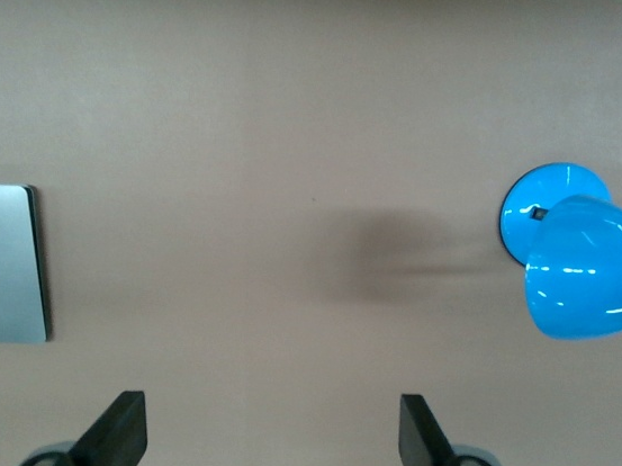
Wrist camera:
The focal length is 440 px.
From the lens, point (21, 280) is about 0.555 m away.
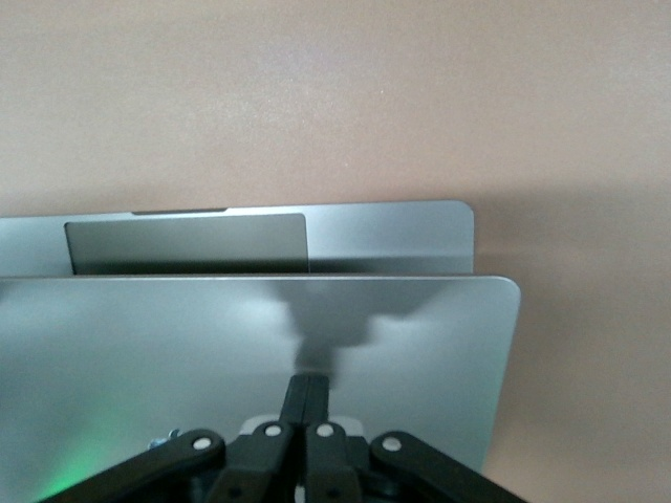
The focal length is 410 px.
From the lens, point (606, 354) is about 0.218 m away.
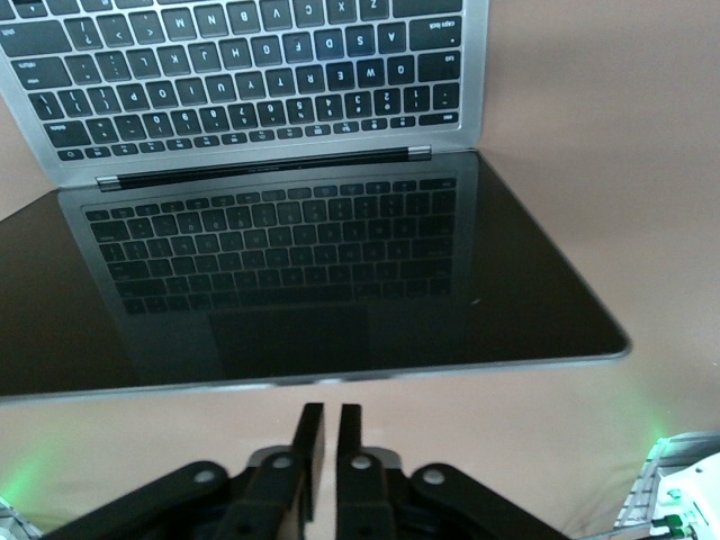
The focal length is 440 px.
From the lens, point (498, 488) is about 0.571 m away.
